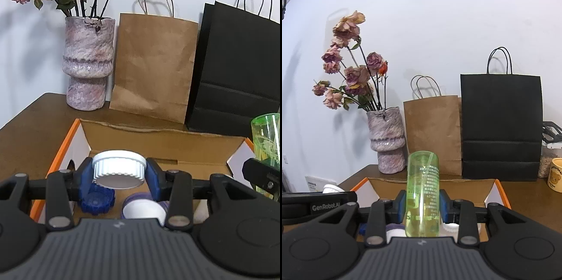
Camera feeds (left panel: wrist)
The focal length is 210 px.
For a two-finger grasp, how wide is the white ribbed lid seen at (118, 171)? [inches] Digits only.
1.4

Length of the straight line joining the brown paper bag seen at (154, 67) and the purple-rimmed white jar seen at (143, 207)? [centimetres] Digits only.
35.6

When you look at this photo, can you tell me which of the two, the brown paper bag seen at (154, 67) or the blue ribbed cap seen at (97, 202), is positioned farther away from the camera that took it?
brown paper bag

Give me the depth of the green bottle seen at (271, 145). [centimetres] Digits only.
13.0

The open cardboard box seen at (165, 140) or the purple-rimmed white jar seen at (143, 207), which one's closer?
purple-rimmed white jar

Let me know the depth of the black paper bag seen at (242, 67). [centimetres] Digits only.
43.2

